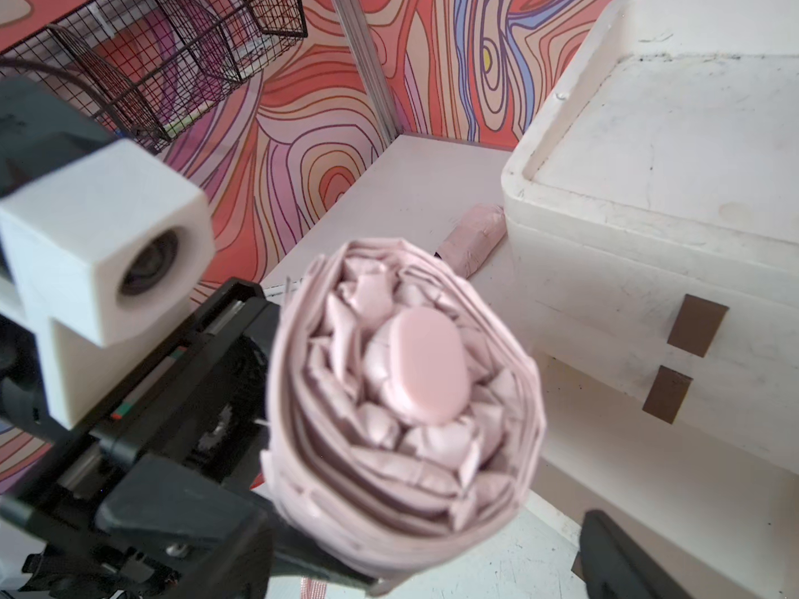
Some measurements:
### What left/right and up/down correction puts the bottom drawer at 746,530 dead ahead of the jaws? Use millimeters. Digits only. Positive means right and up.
(263, -202)

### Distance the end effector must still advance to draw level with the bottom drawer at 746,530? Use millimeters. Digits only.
147

